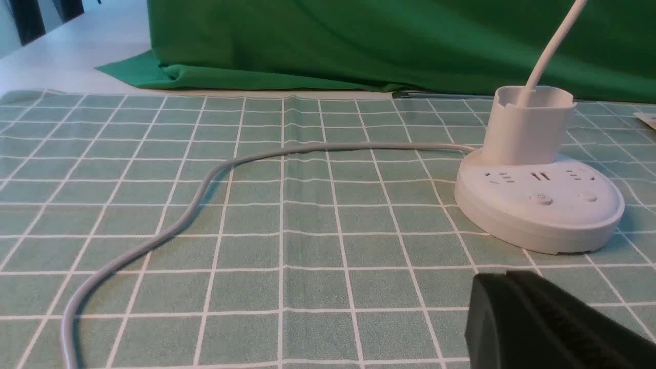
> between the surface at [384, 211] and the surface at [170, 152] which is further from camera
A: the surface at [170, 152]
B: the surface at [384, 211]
A
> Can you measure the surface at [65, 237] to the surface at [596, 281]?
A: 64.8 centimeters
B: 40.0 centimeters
B
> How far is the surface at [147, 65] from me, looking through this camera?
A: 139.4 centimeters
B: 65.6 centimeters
B
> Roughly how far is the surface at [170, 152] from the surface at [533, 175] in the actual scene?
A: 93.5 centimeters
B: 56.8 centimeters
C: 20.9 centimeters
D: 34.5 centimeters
D
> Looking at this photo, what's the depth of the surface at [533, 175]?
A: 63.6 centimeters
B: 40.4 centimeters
B
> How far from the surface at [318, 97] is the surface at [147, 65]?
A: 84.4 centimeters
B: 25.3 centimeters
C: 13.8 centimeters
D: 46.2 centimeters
B
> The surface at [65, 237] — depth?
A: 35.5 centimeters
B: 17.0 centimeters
A
